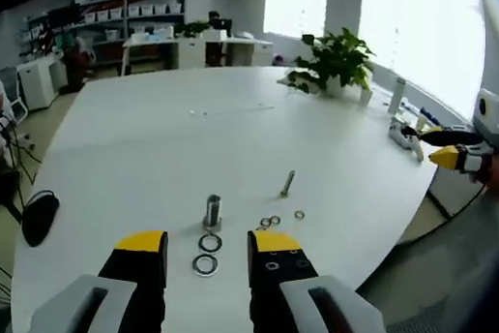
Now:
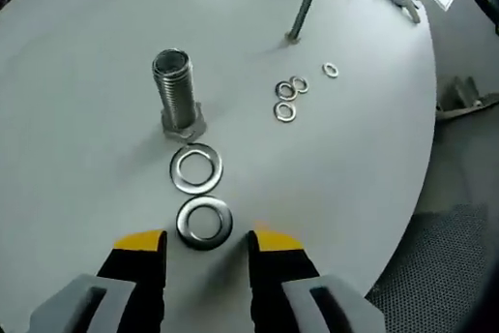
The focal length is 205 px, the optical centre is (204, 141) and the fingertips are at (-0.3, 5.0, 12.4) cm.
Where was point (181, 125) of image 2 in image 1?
[211, 224]
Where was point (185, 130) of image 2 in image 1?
[211, 227]
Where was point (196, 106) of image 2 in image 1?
[219, 218]
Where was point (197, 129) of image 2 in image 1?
[217, 228]
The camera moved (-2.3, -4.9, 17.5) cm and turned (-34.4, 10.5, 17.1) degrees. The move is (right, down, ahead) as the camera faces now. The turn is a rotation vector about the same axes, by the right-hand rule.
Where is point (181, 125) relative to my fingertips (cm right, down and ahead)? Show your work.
In image 1: (211, 224)
Lens distortion: too large to triangulate
Depth by eye: about 13.4 cm
Right of the camera = (x - centre x) * depth / focal length = (181 - 204) * 13.4 / 205 = -1.5 cm
Down from the camera = (y - centre y) * depth / focal length = (125 - 141) * 13.4 / 205 = -1.0 cm
Offset = (right, down, depth) - fingertips = (-1.5, -1.0, 13.4) - (-0.3, 5.0, 12.4) = (-1.2, -6.0, 1.0) cm
Between the fingers? no
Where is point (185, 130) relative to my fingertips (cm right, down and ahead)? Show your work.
In image 1: (211, 227)
Lens distortion: too large to triangulate
Depth by eye: about 13.8 cm
Right of the camera = (x - centre x) * depth / focal length = (185 - 204) * 13.8 / 205 = -1.3 cm
Down from the camera = (y - centre y) * depth / focal length = (130 - 141) * 13.8 / 205 = -0.7 cm
Offset = (right, down, depth) - fingertips = (-1.3, -0.7, 13.8) - (-0.3, 5.0, 12.4) = (-1.0, -5.7, 1.4) cm
Between the fingers? no
